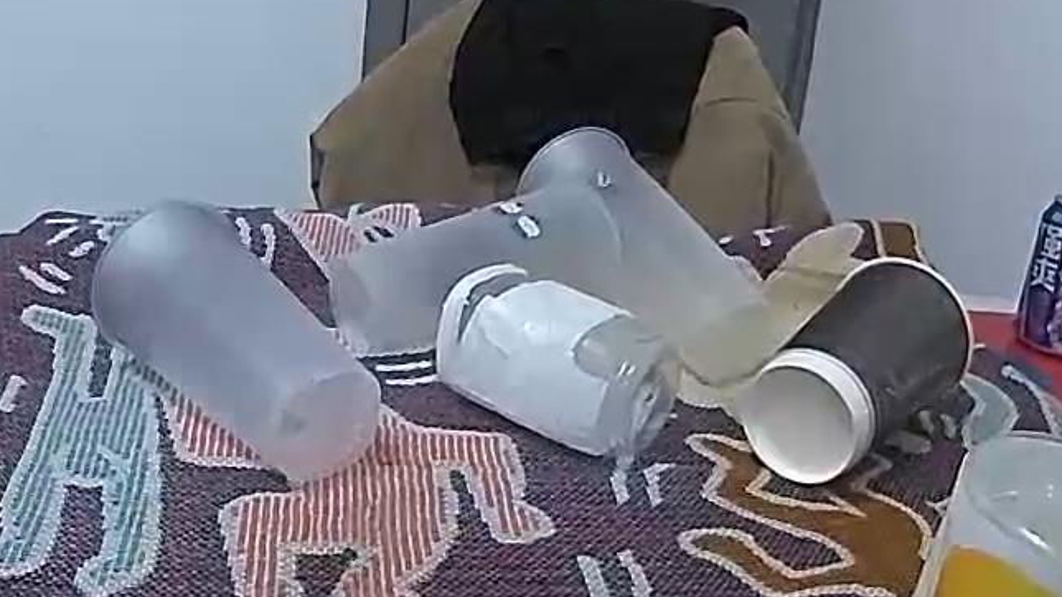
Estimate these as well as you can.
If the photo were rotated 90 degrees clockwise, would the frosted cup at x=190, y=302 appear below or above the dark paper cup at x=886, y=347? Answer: above
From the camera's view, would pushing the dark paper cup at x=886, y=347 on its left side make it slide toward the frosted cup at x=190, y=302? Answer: no
